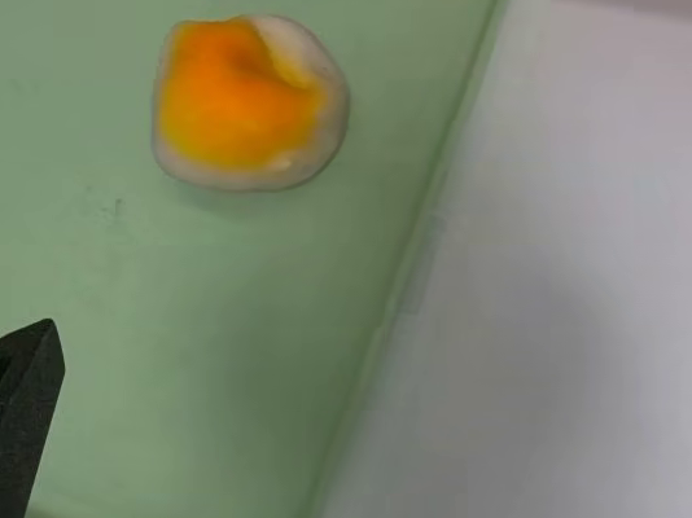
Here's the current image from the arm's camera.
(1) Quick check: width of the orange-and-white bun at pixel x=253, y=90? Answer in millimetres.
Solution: 60 mm
